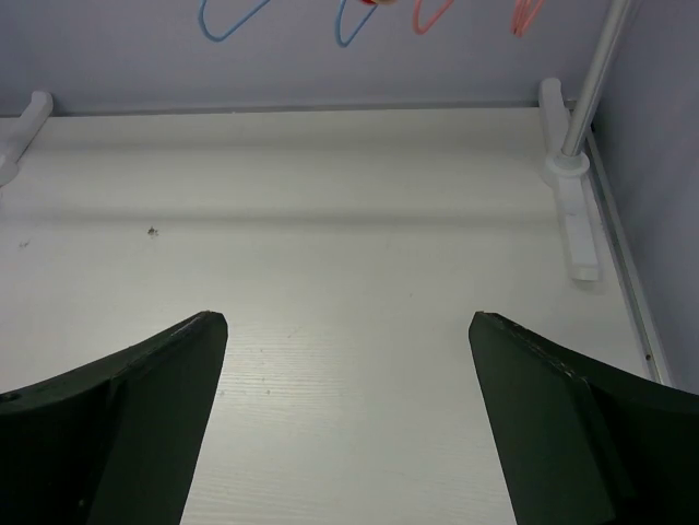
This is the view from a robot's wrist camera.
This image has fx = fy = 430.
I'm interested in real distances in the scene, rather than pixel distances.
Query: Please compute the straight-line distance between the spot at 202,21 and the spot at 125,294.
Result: about 16.5 inches
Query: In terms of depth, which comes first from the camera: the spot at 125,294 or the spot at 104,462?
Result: the spot at 104,462
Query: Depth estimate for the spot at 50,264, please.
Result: about 23.8 inches
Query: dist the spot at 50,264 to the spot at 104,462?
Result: about 25.4 inches
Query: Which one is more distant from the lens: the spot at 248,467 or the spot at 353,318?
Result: the spot at 353,318
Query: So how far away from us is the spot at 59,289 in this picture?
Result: about 22.8 inches
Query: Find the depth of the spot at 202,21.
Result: about 25.2 inches
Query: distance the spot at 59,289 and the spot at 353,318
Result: about 15.9 inches
